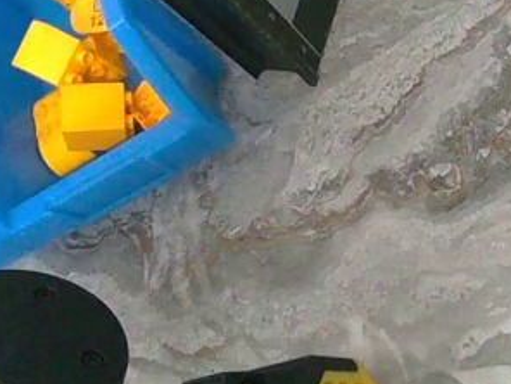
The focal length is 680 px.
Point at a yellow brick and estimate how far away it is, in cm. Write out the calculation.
Pixel: (95, 121)
Edge pixels: (61, 120), (128, 113)
Size in pixels = √((128 - 61)² + (120 - 113)²) = 67 px
Physical size ≈ 4.0 cm
Distance = focal length × physical size / size in pixels = 680 × 4.0 / 67 = 40.6 cm
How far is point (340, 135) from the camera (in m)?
0.37
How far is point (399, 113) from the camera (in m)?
0.36
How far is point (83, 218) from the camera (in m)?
0.41
